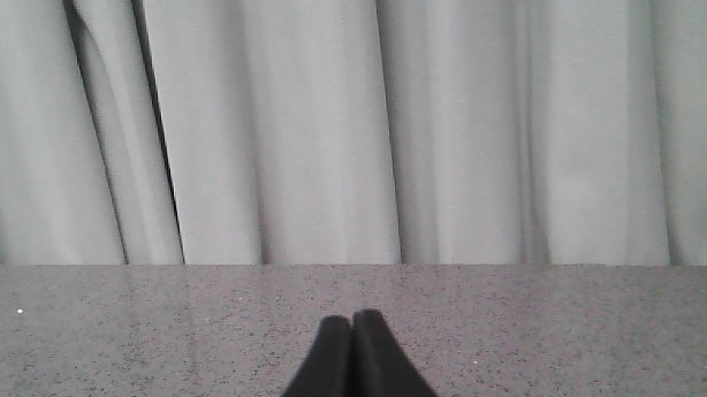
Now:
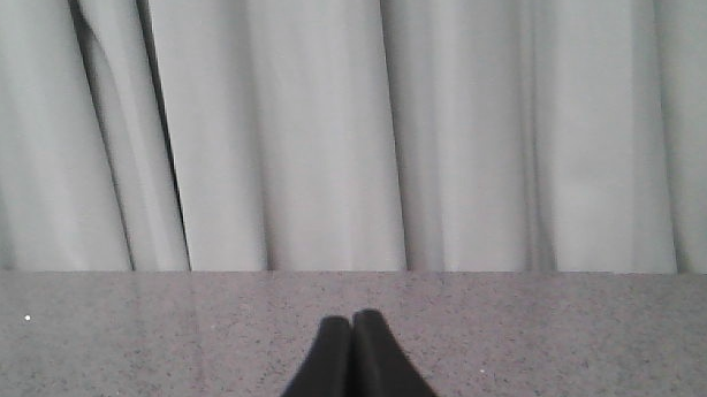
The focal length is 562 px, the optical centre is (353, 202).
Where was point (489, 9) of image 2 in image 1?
[483, 2]
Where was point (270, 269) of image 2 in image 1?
[264, 263]
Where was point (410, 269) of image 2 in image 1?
[404, 262]
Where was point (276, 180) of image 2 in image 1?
[271, 173]
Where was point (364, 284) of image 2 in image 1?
[358, 278]
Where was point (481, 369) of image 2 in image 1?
[475, 361]
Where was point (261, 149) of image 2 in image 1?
[255, 142]
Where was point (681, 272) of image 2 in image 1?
[673, 264]
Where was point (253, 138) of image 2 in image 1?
[247, 132]
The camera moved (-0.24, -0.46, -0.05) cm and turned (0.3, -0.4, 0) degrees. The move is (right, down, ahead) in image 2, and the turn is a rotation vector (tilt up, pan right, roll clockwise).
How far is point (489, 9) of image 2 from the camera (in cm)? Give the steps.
In image 1: (483, 2)
Lens distortion: small
With the camera's turn undone = (483, 2) rotated by (-0.3, 0.4, 0) degrees = (487, 5)
Disparity in y = 5 - 9 = -4 px, too small to triangulate
Estimated depth ≈ 56.6 cm
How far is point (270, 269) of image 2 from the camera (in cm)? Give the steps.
In image 1: (264, 263)
Lens distortion: small
With the camera's turn undone = (264, 263) rotated by (-0.3, 0.4, 0) degrees = (268, 266)
Disparity in y = 266 - 269 = -3 px, too small to triangulate
Estimated depth ≈ 70.0 cm
